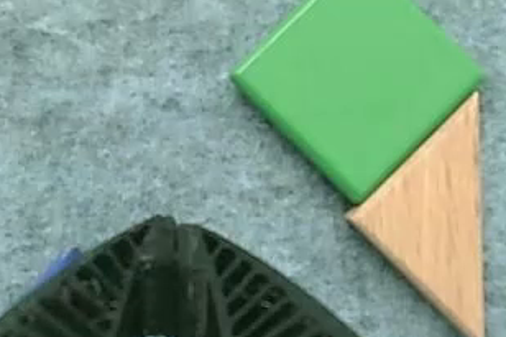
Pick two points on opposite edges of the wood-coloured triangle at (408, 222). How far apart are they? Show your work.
True size ≈ 2.4 cm
Opposite edges: (352, 224), (482, 220)
Size in the image = √((482 - 352)² + (224 - 220)²) = 130 px
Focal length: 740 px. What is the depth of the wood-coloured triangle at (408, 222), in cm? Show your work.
Depth = focal length · true size / size in the image = 740 · 2.4 / 130 = 13.7 cm
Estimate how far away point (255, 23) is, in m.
0.150
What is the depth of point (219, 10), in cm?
15.0
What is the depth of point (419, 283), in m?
0.137
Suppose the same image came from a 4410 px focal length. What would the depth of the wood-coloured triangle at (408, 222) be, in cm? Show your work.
Depth = focal length · true size / size in the image = 4410 · 2.4 / 130 = 81.4 cm
